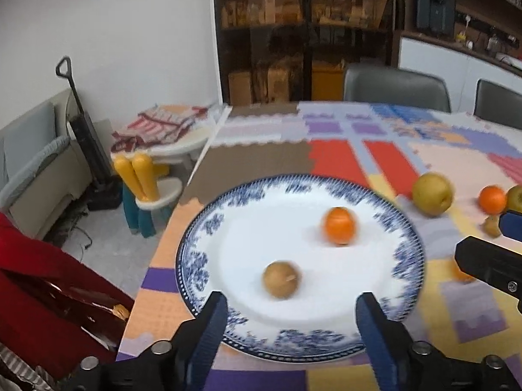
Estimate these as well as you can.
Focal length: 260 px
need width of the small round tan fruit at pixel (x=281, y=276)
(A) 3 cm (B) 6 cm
A
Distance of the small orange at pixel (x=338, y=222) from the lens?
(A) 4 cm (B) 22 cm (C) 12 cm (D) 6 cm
B
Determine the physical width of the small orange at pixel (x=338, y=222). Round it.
3 cm.
